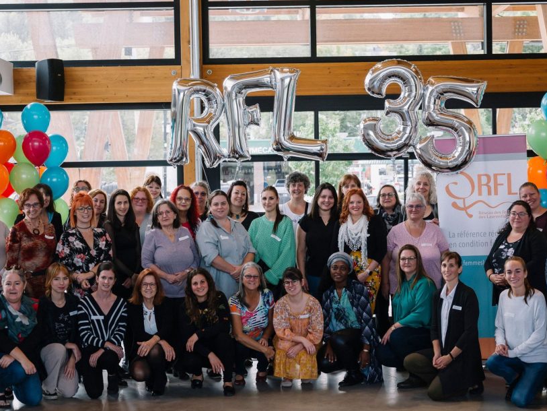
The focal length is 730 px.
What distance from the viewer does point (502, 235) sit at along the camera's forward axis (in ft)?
17.7

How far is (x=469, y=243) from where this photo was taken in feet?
18.6

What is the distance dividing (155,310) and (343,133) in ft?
13.8

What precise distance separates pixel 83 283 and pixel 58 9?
4.66 metres

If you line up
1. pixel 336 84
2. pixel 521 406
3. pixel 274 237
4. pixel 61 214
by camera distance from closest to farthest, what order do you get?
1. pixel 521 406
2. pixel 274 237
3. pixel 61 214
4. pixel 336 84

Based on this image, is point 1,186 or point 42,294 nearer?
point 42,294

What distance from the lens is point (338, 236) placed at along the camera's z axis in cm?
559

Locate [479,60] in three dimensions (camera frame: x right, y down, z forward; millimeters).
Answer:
(2424, -1707, 8661)

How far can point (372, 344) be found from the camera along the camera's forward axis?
5.31 m

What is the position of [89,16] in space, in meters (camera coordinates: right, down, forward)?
(-2.20, -2.26, 8.79)

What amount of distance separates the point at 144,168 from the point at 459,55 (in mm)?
3970

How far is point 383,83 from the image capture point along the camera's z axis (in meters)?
5.39

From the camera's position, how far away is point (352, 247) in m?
5.49

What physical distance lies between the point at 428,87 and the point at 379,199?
1.09 meters

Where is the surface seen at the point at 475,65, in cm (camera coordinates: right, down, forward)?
(237, -164, 863)

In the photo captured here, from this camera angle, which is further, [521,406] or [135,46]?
[135,46]

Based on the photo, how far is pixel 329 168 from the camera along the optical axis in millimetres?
8836

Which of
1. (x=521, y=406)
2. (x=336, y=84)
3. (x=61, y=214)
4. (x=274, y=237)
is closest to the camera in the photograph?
(x=521, y=406)

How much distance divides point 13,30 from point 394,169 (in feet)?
15.9

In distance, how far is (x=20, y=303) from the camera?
16.4 ft

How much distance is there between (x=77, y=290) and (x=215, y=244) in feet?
3.52

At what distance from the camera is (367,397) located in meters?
4.99
